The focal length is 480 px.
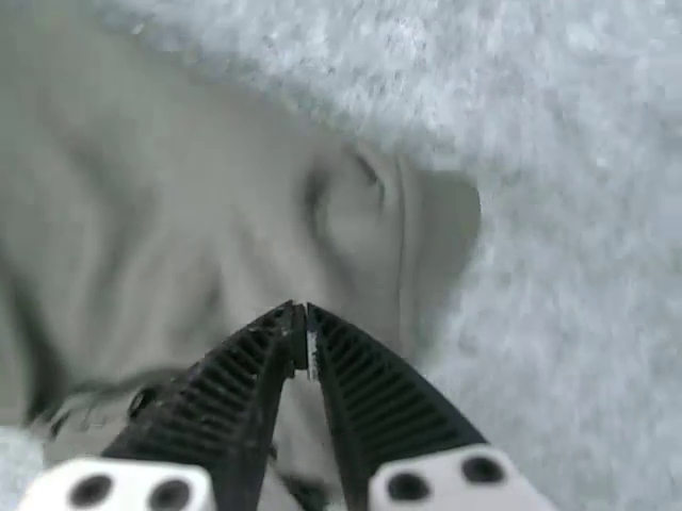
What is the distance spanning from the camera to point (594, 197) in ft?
0.546

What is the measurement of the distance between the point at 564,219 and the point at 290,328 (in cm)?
10.8

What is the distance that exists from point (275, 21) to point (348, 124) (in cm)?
3.8

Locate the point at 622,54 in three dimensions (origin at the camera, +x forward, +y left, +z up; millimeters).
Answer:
(145, -86, 58)

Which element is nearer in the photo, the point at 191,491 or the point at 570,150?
the point at 191,491

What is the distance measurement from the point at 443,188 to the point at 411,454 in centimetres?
10.4

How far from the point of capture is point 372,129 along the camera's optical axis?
0.527ft

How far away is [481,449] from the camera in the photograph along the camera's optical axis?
0.080 meters

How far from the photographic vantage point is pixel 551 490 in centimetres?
21.6

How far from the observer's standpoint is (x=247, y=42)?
0.151 m

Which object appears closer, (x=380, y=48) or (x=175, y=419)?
(x=175, y=419)

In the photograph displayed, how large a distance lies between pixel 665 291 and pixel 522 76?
0.310ft

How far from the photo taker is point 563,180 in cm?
16.5

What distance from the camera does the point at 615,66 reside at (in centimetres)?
14.7

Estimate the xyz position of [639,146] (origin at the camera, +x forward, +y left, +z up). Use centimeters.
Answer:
(15.6, -9.8, 3.3)

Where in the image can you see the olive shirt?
(161,192)

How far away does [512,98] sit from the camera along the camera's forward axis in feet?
0.511
